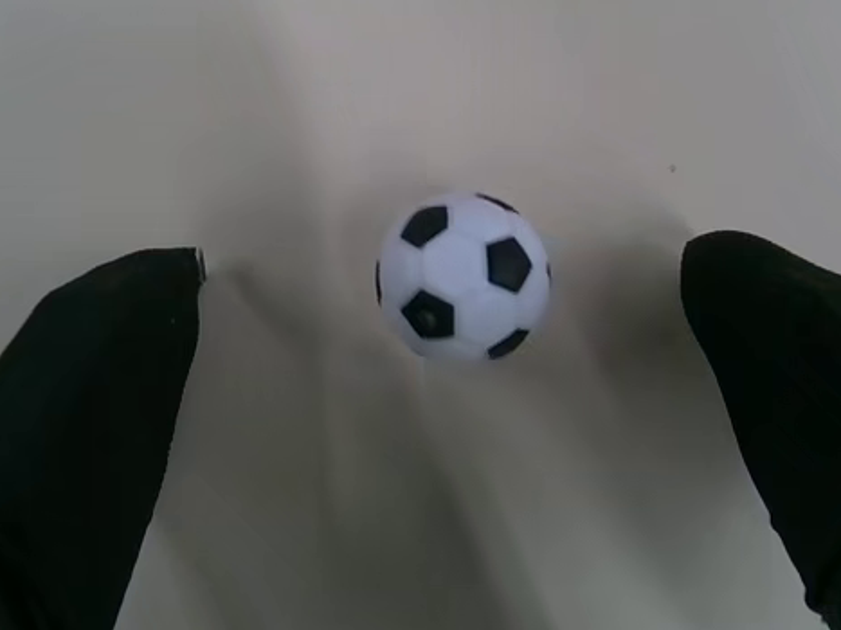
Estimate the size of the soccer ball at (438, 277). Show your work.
True span ≈ 2.0 cm
Endpoints: (377, 277), (550, 277)
Span in pixels = 550 − 377 = 173 px
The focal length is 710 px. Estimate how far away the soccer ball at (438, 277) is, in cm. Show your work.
Distance = focal length × true span ÷ span in pixels = 710 × 2.0 ÷ 173 = 8.2 cm
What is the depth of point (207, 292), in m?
0.103
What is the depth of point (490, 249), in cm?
7.8
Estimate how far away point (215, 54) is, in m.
0.121
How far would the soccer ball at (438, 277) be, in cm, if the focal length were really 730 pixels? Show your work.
Distance = focal length × true span ÷ span in pixels = 730 × 2.0 ÷ 173 = 8.4 cm
